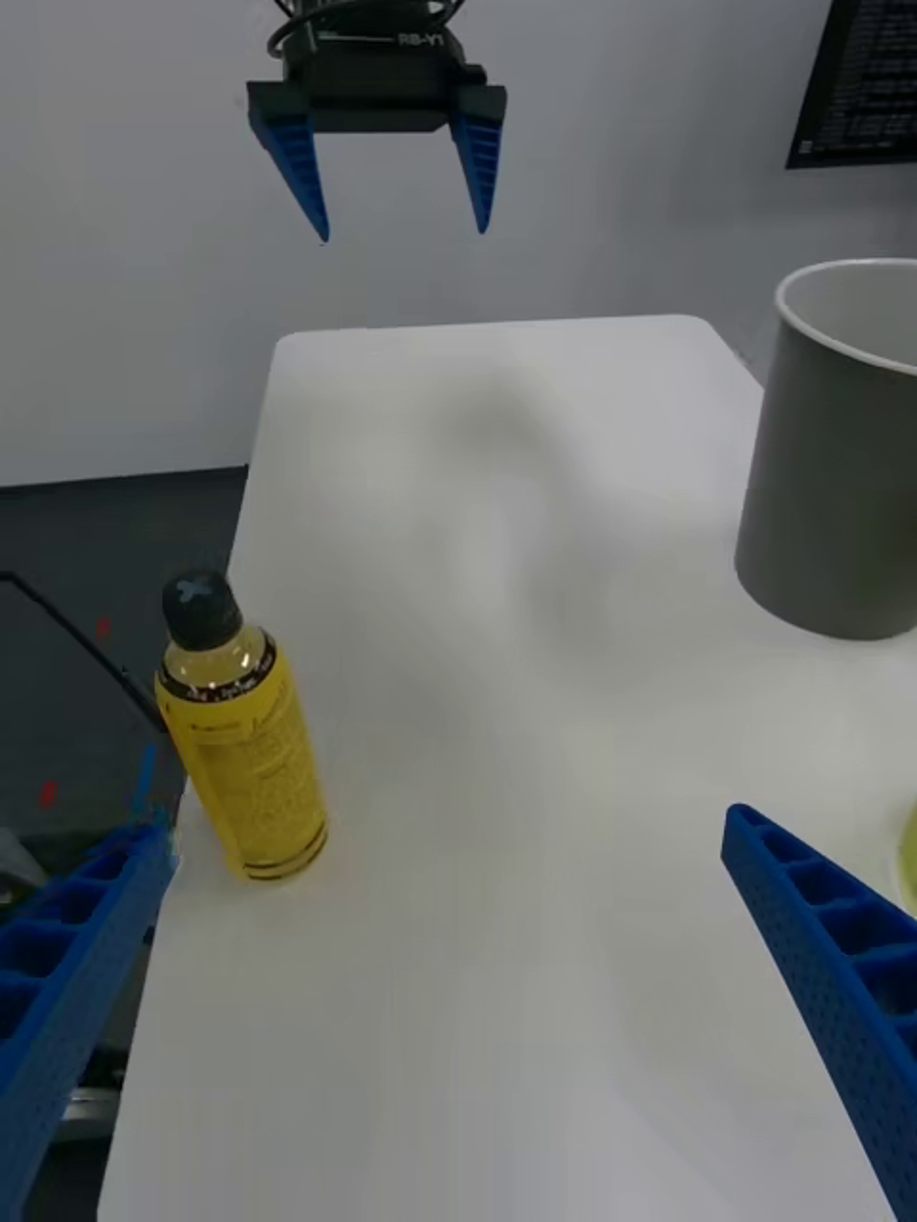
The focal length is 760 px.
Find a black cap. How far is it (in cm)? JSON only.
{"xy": [195, 608], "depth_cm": 31.8}
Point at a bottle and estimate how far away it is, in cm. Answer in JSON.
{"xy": [230, 707], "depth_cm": 33.8}
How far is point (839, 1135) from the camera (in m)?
0.351
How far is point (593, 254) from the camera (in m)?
1.808
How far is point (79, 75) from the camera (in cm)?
143.9
